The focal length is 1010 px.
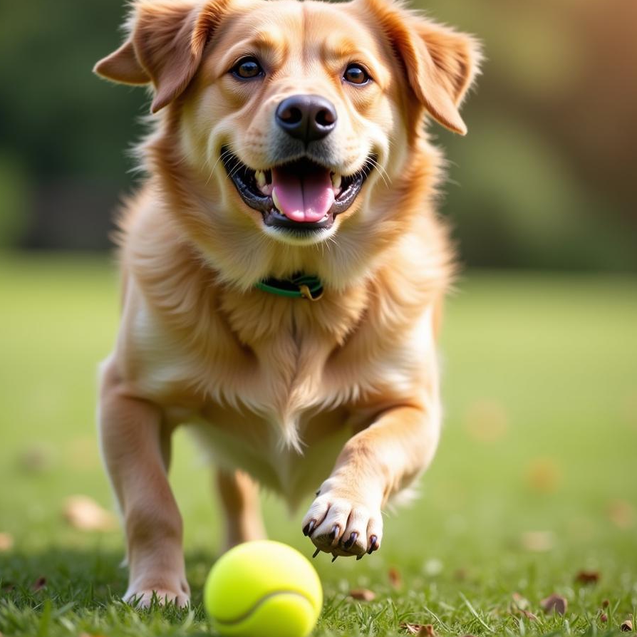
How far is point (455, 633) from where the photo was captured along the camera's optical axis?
280 centimetres

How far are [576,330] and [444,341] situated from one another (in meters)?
3.28

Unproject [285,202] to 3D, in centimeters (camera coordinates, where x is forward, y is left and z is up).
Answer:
(333, 11, 38)

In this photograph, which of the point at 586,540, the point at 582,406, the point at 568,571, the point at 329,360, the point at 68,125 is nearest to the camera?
the point at 329,360

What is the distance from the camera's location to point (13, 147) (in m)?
32.7

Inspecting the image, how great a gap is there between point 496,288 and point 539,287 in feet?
5.11

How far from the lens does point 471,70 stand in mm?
3958

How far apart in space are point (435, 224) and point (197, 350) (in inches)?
54.1

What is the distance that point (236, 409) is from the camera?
11.4 feet

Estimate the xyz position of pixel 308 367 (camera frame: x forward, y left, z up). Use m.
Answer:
(3.45, 0.03, -0.17)

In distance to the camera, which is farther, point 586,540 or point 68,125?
point 68,125

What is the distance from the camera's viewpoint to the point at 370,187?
3.59 meters

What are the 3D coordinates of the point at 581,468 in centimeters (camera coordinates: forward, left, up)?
(707, -184, -105)

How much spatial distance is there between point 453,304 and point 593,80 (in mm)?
21107

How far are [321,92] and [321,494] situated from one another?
1.33 m

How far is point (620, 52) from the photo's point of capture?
37.1 meters

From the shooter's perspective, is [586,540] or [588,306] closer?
[586,540]

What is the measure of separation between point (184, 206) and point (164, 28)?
666 millimetres

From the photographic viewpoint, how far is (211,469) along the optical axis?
15.2ft

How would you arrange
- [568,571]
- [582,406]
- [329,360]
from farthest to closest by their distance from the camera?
1. [582,406]
2. [568,571]
3. [329,360]

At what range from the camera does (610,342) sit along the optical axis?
48.6 ft

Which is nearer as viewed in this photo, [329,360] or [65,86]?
[329,360]

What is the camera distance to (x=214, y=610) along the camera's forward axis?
2473 millimetres
